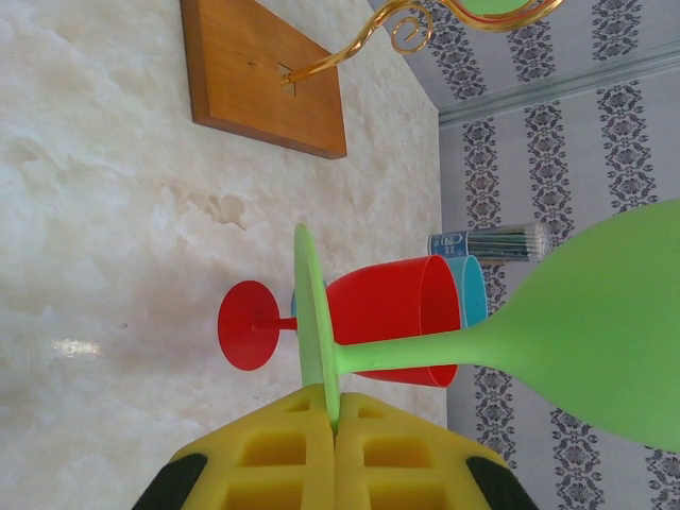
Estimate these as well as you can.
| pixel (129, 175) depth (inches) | 11 |
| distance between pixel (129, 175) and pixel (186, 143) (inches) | 2 |
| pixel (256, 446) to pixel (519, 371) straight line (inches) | 3 |
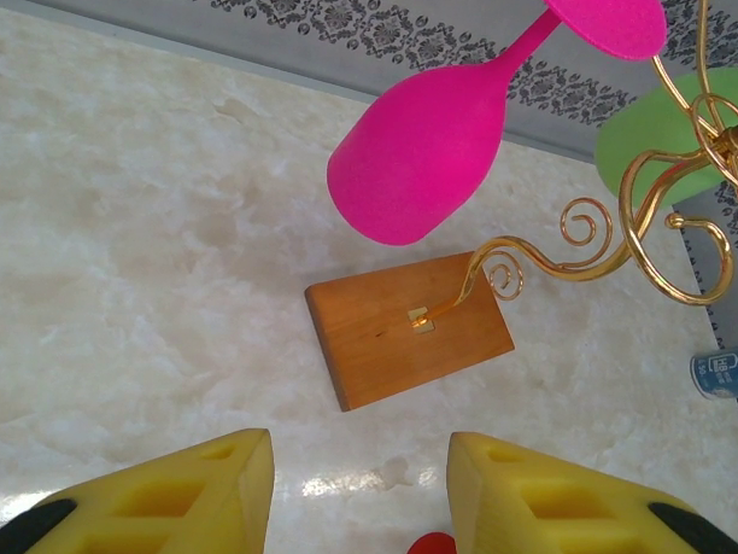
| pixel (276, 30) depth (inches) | 21 |
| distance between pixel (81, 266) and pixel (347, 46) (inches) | 15 |
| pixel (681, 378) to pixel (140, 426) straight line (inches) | 27 |
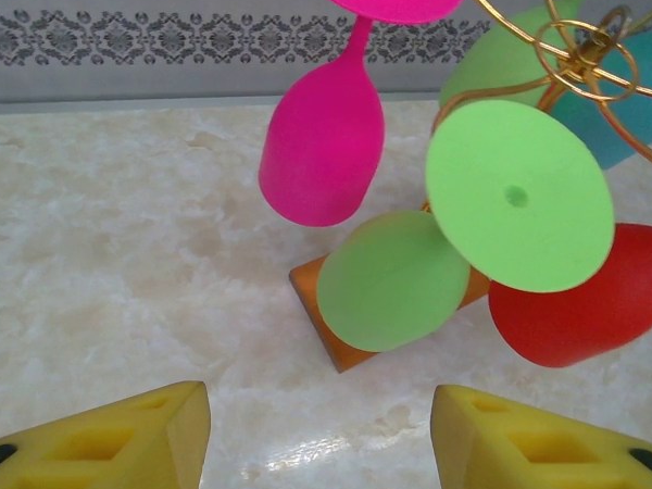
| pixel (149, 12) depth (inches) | 19 |
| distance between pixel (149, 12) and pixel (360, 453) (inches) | 21 |
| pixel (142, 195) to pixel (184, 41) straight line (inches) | 8 |
